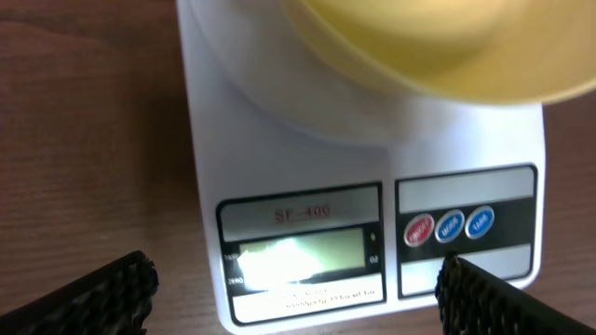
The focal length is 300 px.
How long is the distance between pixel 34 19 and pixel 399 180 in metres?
0.168

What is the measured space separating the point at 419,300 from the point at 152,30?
0.170m

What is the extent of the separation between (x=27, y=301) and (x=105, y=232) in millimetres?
43

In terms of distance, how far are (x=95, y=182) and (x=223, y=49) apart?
0.083 meters

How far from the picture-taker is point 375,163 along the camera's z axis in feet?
0.407

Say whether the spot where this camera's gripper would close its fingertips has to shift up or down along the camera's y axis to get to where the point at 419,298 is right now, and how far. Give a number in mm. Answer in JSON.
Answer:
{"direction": "down", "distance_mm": 25}

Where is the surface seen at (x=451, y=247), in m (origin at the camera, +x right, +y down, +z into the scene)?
(0.067, 0.035, 0.135)

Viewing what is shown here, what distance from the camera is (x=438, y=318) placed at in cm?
15.3

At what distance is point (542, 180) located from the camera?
13.6 cm

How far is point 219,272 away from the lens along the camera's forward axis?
0.122m

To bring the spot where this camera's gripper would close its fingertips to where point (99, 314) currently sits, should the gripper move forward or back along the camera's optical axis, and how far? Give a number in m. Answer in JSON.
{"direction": "back", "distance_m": 0.020}

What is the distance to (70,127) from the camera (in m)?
0.130

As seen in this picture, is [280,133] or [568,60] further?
[280,133]

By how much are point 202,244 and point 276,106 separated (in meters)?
0.072

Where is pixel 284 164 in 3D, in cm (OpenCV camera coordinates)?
(-0.6, -0.1, 11.9)

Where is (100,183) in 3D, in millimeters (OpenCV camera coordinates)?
(-88, 7, 132)

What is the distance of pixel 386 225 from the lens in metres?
0.129

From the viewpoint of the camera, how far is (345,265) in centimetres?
12.9

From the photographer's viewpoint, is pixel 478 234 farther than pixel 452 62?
Yes

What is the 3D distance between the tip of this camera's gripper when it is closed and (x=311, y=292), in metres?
0.039

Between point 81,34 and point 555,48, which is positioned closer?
point 555,48

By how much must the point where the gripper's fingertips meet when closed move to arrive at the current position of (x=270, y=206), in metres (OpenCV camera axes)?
(-0.011, -0.019, 0.025)

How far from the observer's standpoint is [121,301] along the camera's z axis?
8.3 cm

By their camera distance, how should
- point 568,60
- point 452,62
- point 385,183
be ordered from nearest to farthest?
point 568,60 < point 452,62 < point 385,183

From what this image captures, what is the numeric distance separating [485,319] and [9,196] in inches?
7.14

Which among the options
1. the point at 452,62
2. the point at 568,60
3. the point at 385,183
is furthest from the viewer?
the point at 385,183

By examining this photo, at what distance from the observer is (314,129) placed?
11.7 cm
